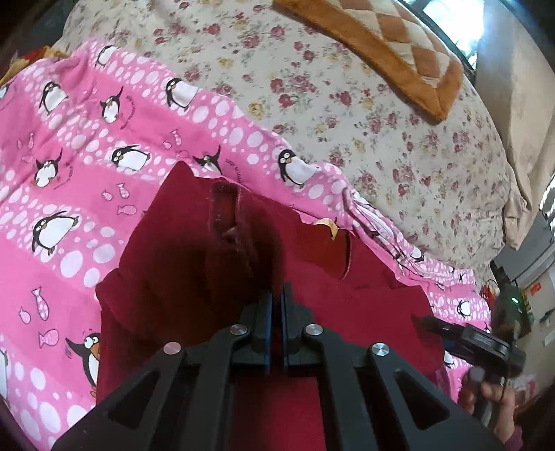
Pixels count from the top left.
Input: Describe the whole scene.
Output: A rumpled maroon cloth sits in the middle of a pink fabric printed with penguins, fish and pale dots. Behind it is a cream quilted cover with reddish flowers, and a tan-brown quilted piece lies at the top. Dark gripper fingers reach in from the bottom, and part of a hand holding something dark shows at the right edge.
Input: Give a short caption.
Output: Maroon cloth on penguin-print fabric
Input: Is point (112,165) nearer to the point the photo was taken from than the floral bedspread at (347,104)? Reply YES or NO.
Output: YES
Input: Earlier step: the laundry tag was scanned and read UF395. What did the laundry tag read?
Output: The laundry tag read UF395.
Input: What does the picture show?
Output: A crumpled dark red cloth lies on a pink penguin-print fabric, with a floral quilted cover behind it and dark gripper fingers in front.
